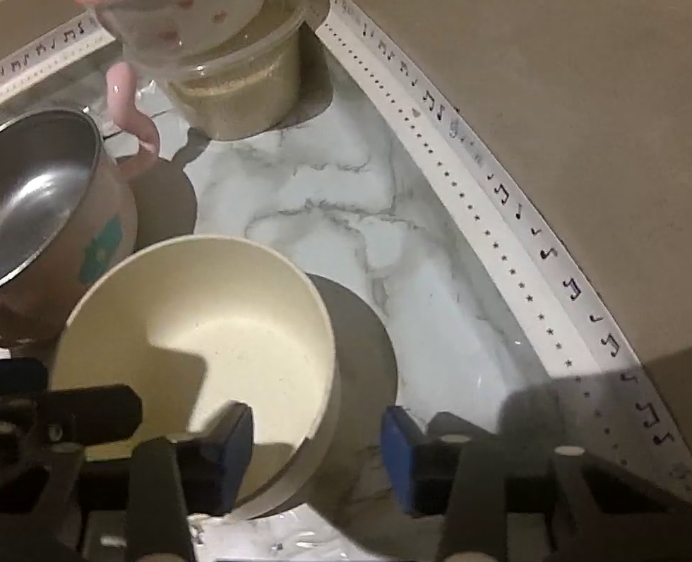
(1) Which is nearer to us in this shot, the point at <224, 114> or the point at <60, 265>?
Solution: the point at <60, 265>
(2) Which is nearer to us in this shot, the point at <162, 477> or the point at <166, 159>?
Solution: the point at <162, 477>
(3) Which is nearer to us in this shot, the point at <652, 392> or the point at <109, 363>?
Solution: the point at <652, 392>
